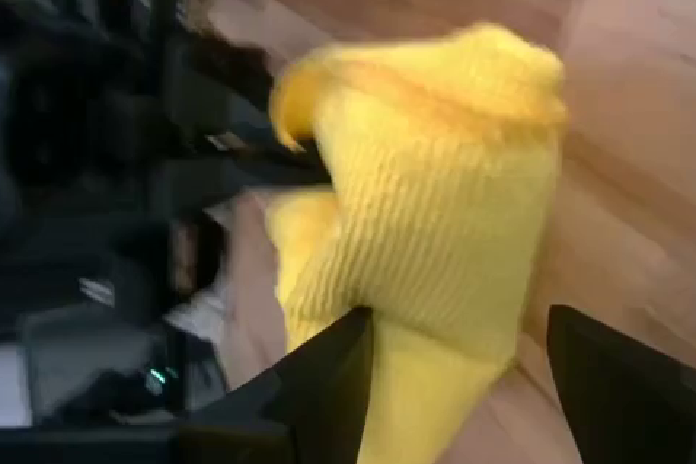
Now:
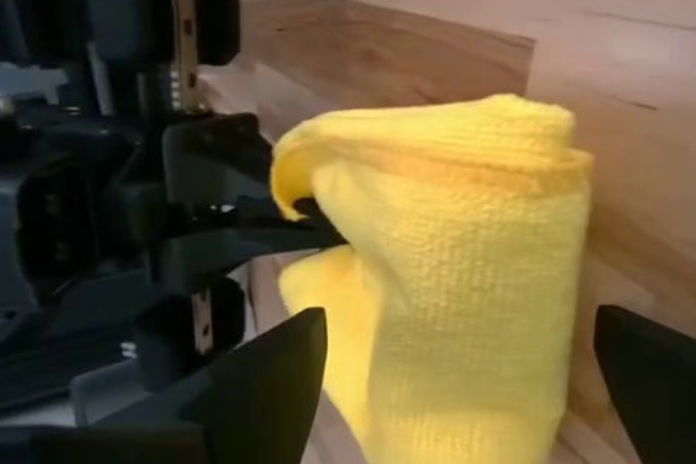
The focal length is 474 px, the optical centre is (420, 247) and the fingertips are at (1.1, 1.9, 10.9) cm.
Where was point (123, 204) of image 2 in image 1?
[114, 114]
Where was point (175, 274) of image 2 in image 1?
[163, 198]
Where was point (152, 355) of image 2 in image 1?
[131, 285]
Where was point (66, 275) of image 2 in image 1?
[46, 182]
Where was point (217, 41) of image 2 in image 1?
out of view
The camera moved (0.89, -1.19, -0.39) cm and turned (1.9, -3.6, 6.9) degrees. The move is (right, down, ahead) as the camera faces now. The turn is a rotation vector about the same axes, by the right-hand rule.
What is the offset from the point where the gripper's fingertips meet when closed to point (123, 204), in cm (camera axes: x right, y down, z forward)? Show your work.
In image 1: (114, 114)
Lens distortion: small
Without the rotation = (114, 114) rotated by (-1.9, 3.6, -6.9) degrees = (145, 170)
Shift in y = 170 - 204 = -34 px
Pixels from centre = 170 - 247 = -77 px
Depth = (focal length * move down - pixels from centre * move ahead) / shift = (474 * (-1.19) - (-77) * (-0.39)) / (-34) = (-564.06 - 30.03) / (-34) = -594.09 / (-34) = 17.5 cm
Right of the camera = (x - centre x) * depth / focal length = (123 - 420) * 17.5 / 474 = -11.0 cm
Down from the camera = (y - centre y) * depth / focal length = (204 - 247) * 17.5 / 474 = -1.6 cm
From the fingertips = (right, down, depth) - fingertips = (-11.0, -1.6, 17.5) - (1.1, 1.9, 10.9) = (-12.1, -3.5, 6.6) cm
Is that point where the fingertips would close? no
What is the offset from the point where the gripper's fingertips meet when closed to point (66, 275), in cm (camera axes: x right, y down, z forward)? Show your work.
In image 1: (46, 182)
Lens distortion: small
Without the rotation = (46, 182) rotated by (-1.9, 3.6, -6.9) degrees = (89, 242)
Shift in y = 242 - 275 = -33 px
Pixels from centre = 242 - 247 = -5 px
Depth = (focal length * move down - pixels from centre * move ahead) / shift = (474 * (-1.19) - (-5) * (-0.39)) / (-33) = (-564.06 - 1.95) / (-33) = -566.01 / (-33) = 17.2 cm
Right of the camera ≈ -13.0 cm
Down from the camera ≈ 1.1 cm
From the fingertips = (right, down, depth) - fingertips = (-13.0, 1.1, 17.2) - (1.1, 1.9, 10.9) = (-14.1, -0.8, 6.3) cm
Is that point where the fingertips would close? no
